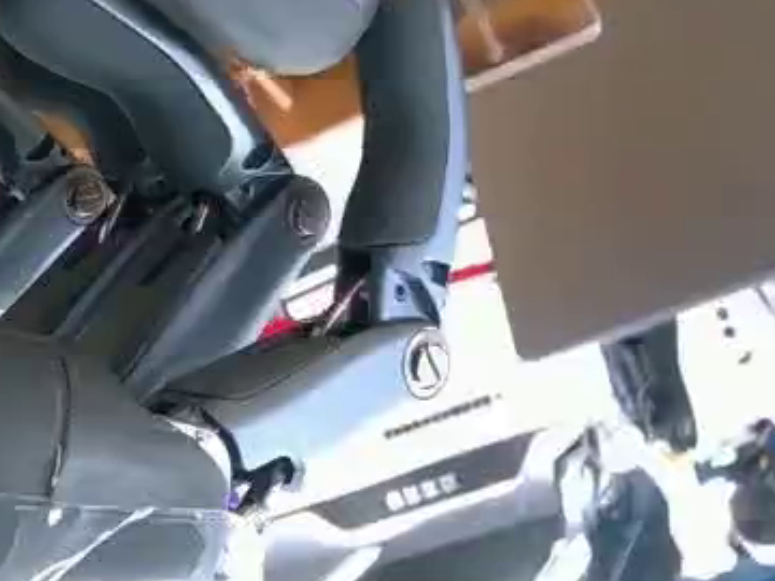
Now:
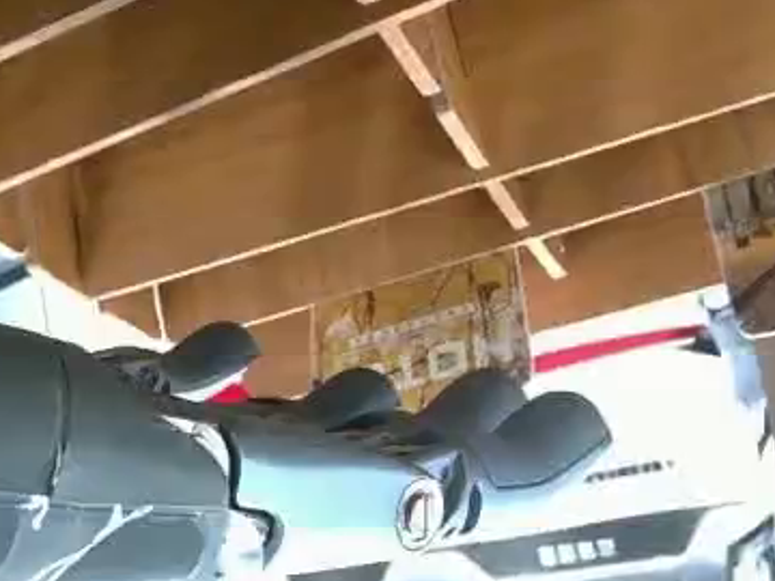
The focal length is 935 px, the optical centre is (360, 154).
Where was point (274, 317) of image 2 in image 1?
hidden
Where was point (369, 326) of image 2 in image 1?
hidden
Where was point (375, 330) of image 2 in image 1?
hidden
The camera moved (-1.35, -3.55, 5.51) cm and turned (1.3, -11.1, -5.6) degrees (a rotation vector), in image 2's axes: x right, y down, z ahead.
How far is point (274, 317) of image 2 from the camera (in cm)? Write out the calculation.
Match in image 1: hidden, so can't triangulate
Estimated depth ≈ 22.9 cm
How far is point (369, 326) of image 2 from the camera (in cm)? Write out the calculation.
Match in image 1: hidden, so can't triangulate
Estimated depth ≈ 21.2 cm
